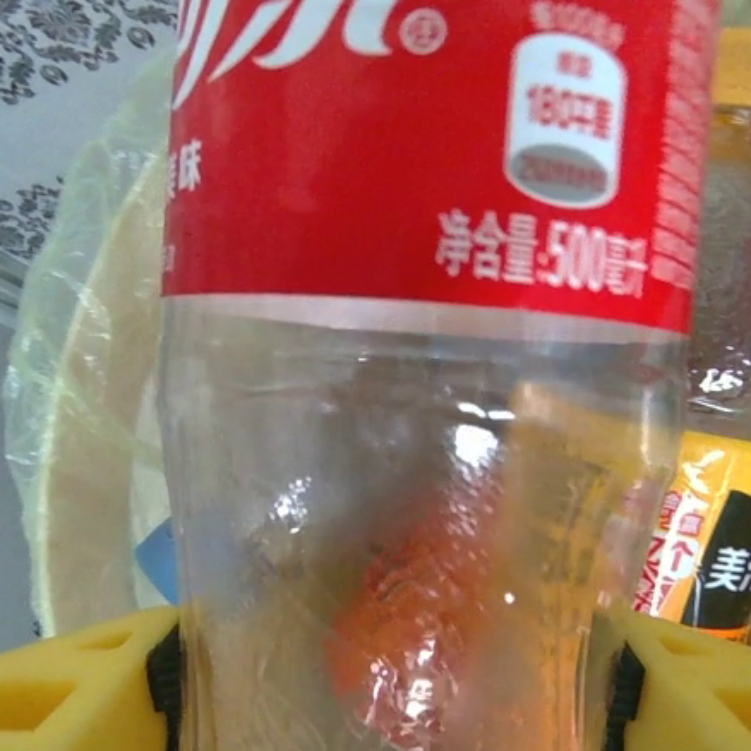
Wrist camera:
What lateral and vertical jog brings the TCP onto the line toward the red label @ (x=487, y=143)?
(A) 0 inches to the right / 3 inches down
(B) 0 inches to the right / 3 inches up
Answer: B
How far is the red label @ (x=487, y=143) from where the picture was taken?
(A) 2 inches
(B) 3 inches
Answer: A
